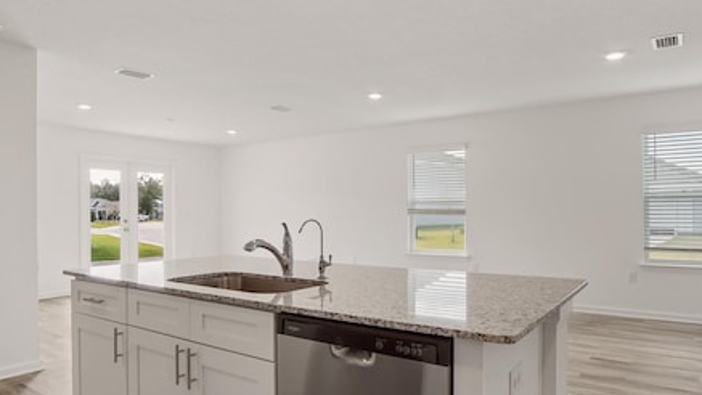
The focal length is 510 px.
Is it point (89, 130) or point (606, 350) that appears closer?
point (606, 350)

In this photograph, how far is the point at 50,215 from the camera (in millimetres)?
7027

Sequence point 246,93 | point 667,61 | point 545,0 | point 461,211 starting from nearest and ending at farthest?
1. point 545,0
2. point 667,61
3. point 246,93
4. point 461,211

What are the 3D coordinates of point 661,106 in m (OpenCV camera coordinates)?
(3.20, -0.94, 5.26)

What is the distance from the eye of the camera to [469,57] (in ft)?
13.1

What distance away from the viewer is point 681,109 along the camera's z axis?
5.16 metres

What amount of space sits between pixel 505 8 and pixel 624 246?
356 centimetres

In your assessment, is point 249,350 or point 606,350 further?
point 606,350

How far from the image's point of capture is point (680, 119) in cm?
516

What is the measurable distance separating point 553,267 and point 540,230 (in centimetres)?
45

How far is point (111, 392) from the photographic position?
2.44 meters

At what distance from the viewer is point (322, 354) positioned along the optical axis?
1.71 meters

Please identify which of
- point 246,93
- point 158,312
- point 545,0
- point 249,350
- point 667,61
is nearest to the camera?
point 249,350

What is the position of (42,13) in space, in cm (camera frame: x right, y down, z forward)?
(-184, -110, 310)

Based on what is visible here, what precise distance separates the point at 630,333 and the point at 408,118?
139 inches

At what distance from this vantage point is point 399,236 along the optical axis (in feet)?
23.7

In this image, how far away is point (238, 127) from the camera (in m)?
7.36

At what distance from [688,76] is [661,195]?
1286 millimetres

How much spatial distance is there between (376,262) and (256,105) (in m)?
2.93

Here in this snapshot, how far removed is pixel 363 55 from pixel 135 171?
554 centimetres

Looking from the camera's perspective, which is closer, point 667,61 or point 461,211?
point 667,61

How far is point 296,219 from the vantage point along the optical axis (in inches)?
332

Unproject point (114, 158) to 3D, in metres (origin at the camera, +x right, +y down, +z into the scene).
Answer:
(-3.56, -0.59, 7.82)
